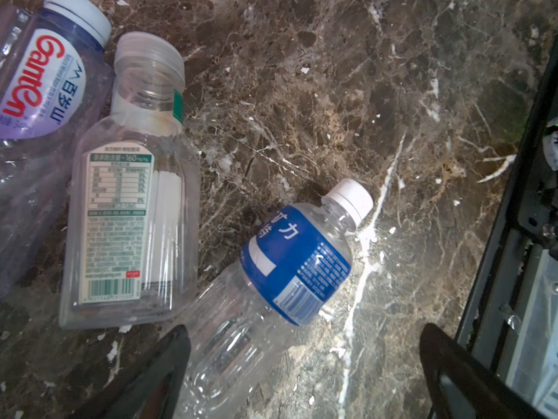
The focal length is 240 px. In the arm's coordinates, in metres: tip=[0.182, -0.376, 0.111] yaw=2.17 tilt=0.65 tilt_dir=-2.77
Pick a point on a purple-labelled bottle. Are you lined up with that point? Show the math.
Purple-labelled bottle: at (29, 91)
Spot straight below the gripper: (289, 313)
Gap right in the picture ≈ -0.143 m
Gap up in the picture ≈ 0.112 m
Picture right, in the arm's axes = (cos(yaw), sin(yaw)) = (cos(2.17), sin(2.17)) = (-0.564, 0.826)
Picture up, in the arm's axes = (-sin(yaw), cos(yaw)) = (-0.826, -0.564)
Move = gap right × picture right + gap up × picture up = -0.143 × (-0.564, 0.826) + 0.112 × (-0.826, -0.564) = (-0.012, -0.181) m
Target = tip + move = (0.182, -0.376) + (-0.012, -0.181) = (0.170, -0.557) m
Distance to move = √((-0.012)² + (-0.181)²) = 0.181 m
Lined up (within 0.02 m)? 0.181 ≥ 0.02, so no
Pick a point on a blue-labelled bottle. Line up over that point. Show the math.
Blue-labelled bottle: at (293, 261)
Spot straight below the gripper: (289, 313)
Gap right in the picture ≈ 0.002 m
Gap up in the picture ≈ 0.026 m
Picture right, in the arm's axes = (cos(yaw), sin(yaw)) = (cos(2.17), sin(2.17)) = (-0.564, 0.826)
Picture up, in the arm's axes = (-sin(yaw), cos(yaw)) = (-0.826, -0.564)
Move = gap right × picture right + gap up × picture up = 0.002 × (-0.564, 0.826) + 0.026 × (-0.826, -0.564) = (-0.023, -0.013) m
Target = tip + move = (0.182, -0.376) + (-0.023, -0.013) = (0.159, -0.389) m
Distance to move = √((-0.023)² + (-0.013)²) = 0.026 m
Lined up already (within 0.02 m)? 0.026 ≥ 0.02, so no
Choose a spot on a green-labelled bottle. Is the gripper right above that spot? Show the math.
Green-labelled bottle: at (130, 233)
Spot straight below the gripper: (289, 313)
Gap right in the picture ≈ -0.082 m
Gap up in the picture ≈ 0.040 m
Picture right, in the arm's axes = (cos(yaw), sin(yaw)) = (cos(2.17), sin(2.17)) = (-0.564, 0.826)
Picture up, in the arm's axes = (-sin(yaw), cos(yaw)) = (-0.826, -0.564)
Move = gap right × picture right + gap up × picture up = -0.082 × (-0.564, 0.826) + 0.040 × (-0.826, -0.564) = (0.013, -0.090) m
Target = tip + move = (0.182, -0.376) + (0.013, -0.090) = (0.195, -0.466) m
Distance to move = √(0.013² + (-0.090)²) = 0.091 m
Lined up (within 0.02 m)? 0.091 ≥ 0.02, so no
